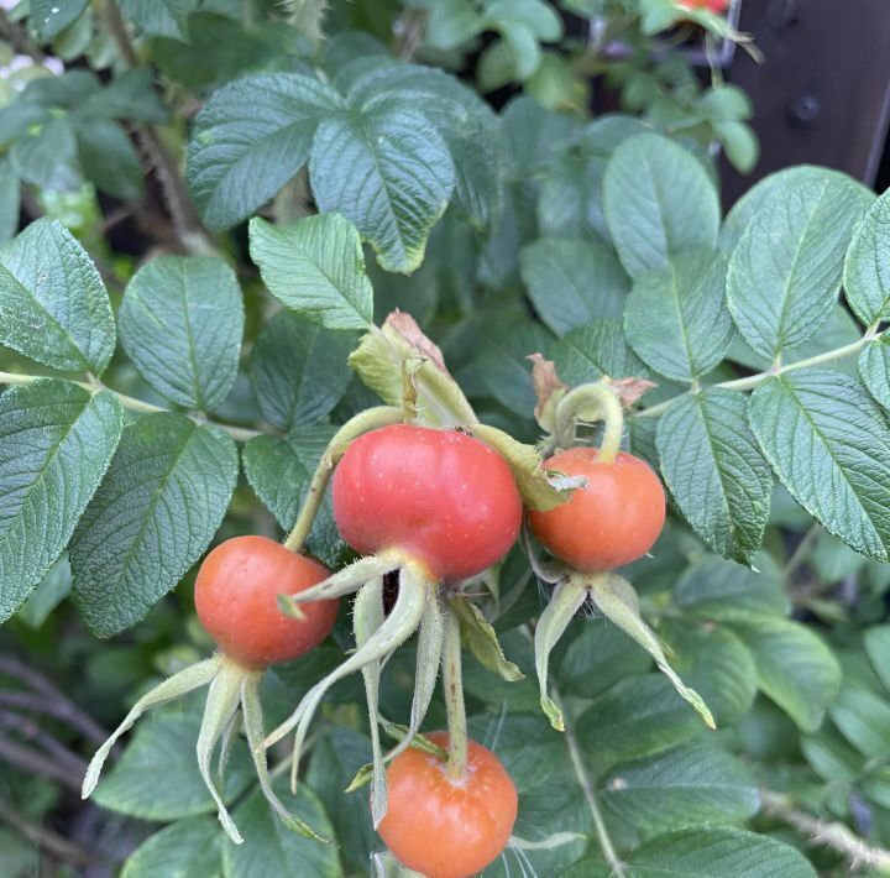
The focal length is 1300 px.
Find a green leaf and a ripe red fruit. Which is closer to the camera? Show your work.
Green leaf: pixel (150, 517), depth ≈ 19.1 cm
Ripe red fruit: pixel (427, 498), depth ≈ 16.5 cm
Depths: 16.5 < 19.1
Closer to the camera: ripe red fruit
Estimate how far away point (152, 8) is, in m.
0.230
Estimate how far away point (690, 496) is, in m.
0.195
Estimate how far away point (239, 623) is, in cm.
17.6
